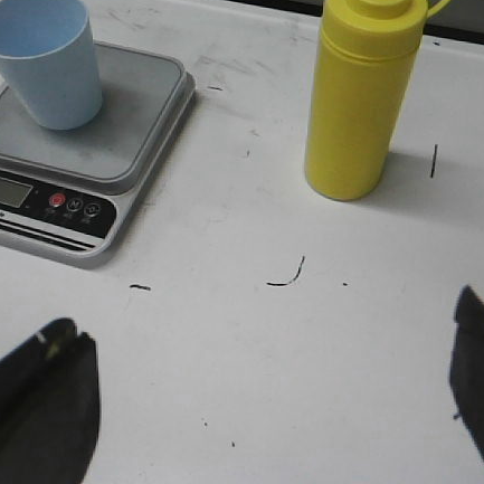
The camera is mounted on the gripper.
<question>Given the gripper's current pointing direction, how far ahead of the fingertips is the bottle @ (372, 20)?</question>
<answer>23.4 centimetres or so.</answer>
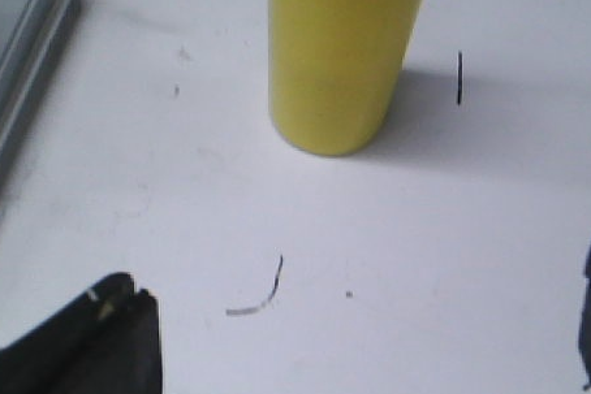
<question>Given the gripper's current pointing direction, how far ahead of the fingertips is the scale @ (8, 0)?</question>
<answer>22.1 centimetres or so.</answer>
